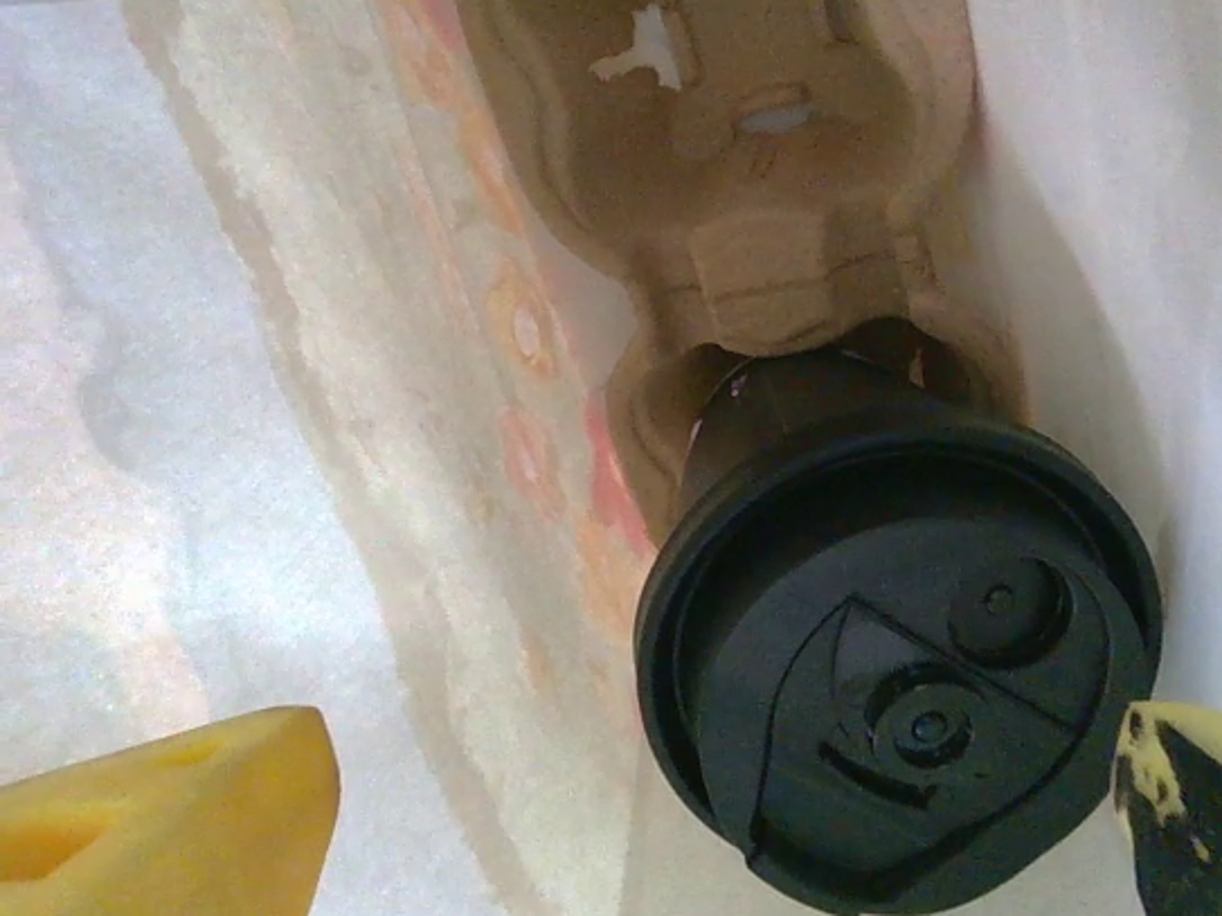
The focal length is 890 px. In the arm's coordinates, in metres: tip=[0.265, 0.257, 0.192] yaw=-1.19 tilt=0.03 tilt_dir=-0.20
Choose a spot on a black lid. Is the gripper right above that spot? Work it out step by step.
Black lid: at (896, 626)
Spot straight below the gripper: (716, 519)
Offset right in the image ≈ 0.027 m
Offset up in the image ≈ -0.012 m
Image right, in the arm's axes = (cos(yaw), sin(yaw)) = (cos(-1.19), sin(-1.19)) = (0.372, -0.928)
Image up, in the arm's axes = (-sin(yaw), cos(yaw)) = (0.928, 0.372)
Move = offset right × image right + offset up × image up = 0.027 × (0.372, -0.928) + (-0.012) × (0.928, 0.372) = (-0.001, -0.030) m
Target = tip + move = (0.265, 0.257) + (-0.001, -0.030) = (0.264, 0.227) m
Length of the move = √((-0.001)² + (-0.030)²) = 0.030 m
Lined up (within 0.02 m)? 0.030 ≥ 0.02, so no
